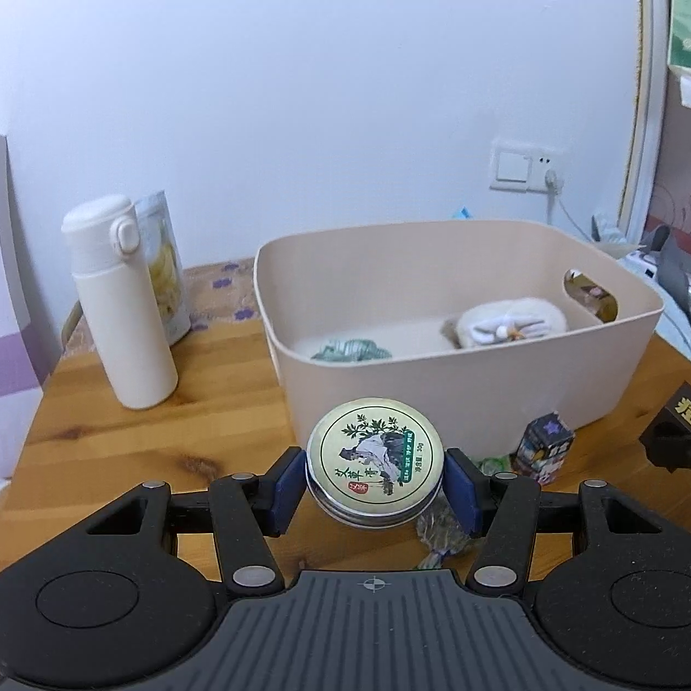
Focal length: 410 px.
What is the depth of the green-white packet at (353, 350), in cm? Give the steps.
True span ≈ 5.9 cm
Edge pixels: (319, 350), (387, 350)
Apparent span = 387 − 319 = 68 px
Depth = focal length × true span / apparent span = 410 × 5.9 / 68 = 35.6 cm
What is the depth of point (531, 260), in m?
0.404
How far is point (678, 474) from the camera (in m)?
0.266
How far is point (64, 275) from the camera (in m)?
0.495
